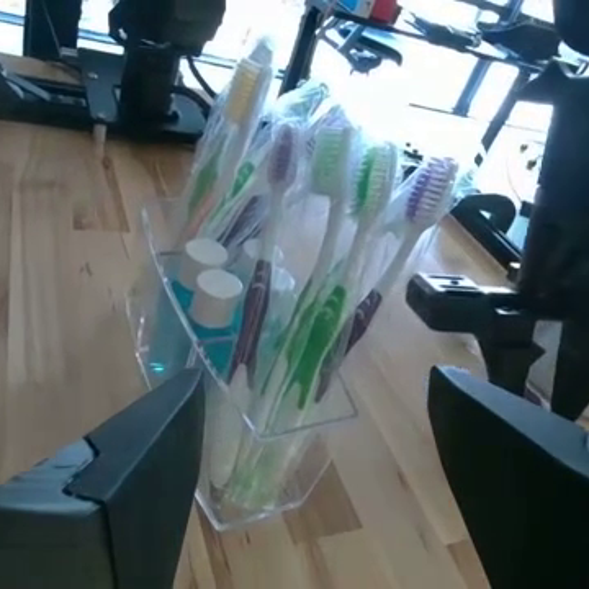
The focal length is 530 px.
| distance from fingertips to the toothbrush at (x=380, y=166) | 129 mm |
